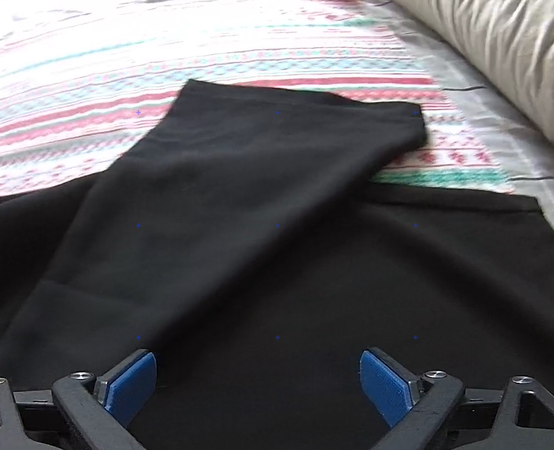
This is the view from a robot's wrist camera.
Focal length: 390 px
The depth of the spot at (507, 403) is 0.071 m.
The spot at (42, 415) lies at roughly 0.069 m from the camera.
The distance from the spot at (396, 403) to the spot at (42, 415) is 0.089 m.
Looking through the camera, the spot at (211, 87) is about 0.342 m away.
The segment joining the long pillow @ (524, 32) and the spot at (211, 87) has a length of 0.288 m.
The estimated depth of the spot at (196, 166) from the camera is 0.263 m.
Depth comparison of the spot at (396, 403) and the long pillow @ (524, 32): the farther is the long pillow @ (524, 32).
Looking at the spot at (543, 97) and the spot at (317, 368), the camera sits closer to the spot at (317, 368).
